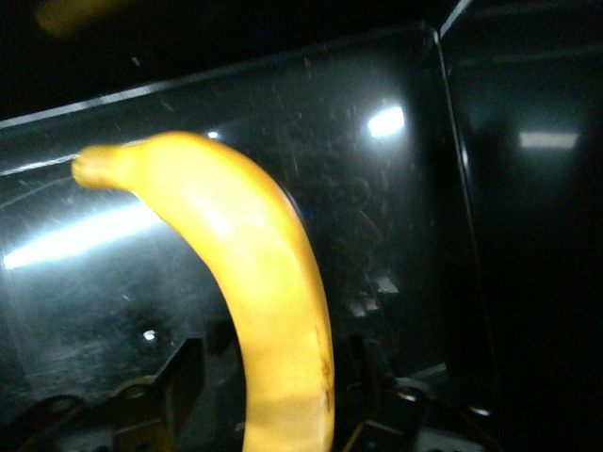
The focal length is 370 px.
Input: What distance separates the spot at (491, 87) from the spot at (19, 364)? Give it in mm.
Output: Roughly 234 millimetres.
Input: What's the camera depth reading for the spot at (491, 87)? Give it in mm.
Output: Roughly 131 millimetres.
Input: distance from the spot at (198, 121) to the spot at (41, 81)? Give it in mm.
Output: Roughly 57 millimetres.
Input: Let me know the depth of the spot at (18, 81). Give it in mm.
Output: Roughly 131 millimetres.
Input: So how far is the spot at (18, 81) from the spot at (499, 72)? Give it in mm.
Output: Roughly 172 millimetres.
Input: Which is nearer to the camera, would you say: the spot at (19, 364) or the spot at (499, 72)?
Output: The spot at (499, 72).
Input: quick q: the spot at (120, 236) under 80 millimetres from the cam?
Output: No.
Input: how far away is the spot at (198, 121) from the camera in this shot
Give it in mm.
Output: Roughly 155 millimetres.
